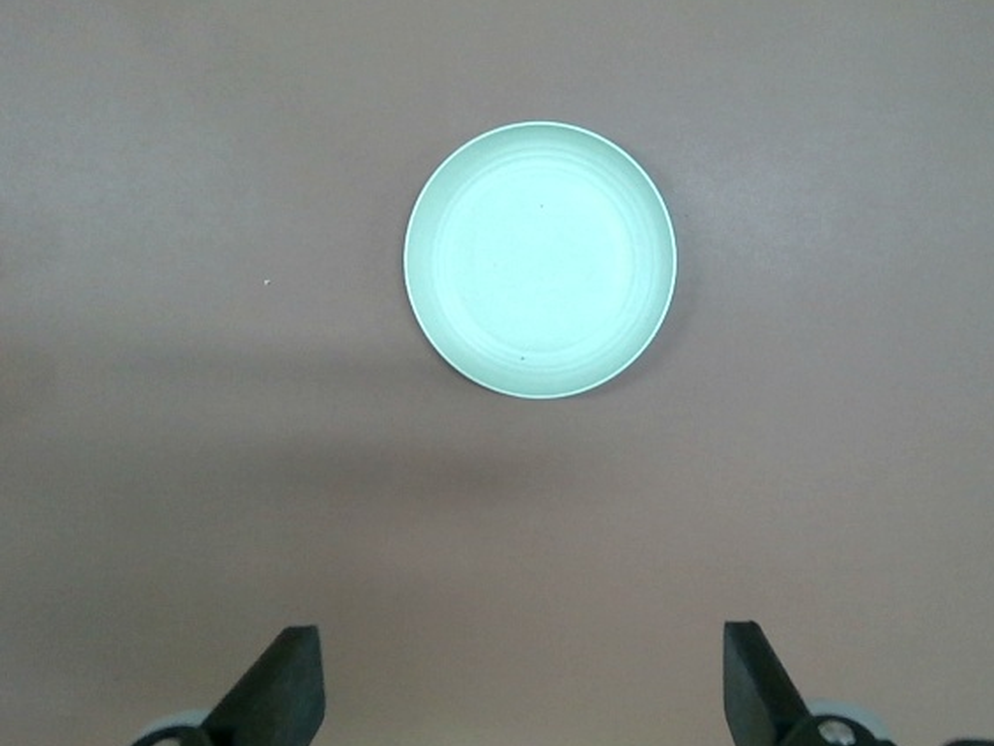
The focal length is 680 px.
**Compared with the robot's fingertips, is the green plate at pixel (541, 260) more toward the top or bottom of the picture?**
top

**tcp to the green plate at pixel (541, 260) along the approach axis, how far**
roughly 0.430 m

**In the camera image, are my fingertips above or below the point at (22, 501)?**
below

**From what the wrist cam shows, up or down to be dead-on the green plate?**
up

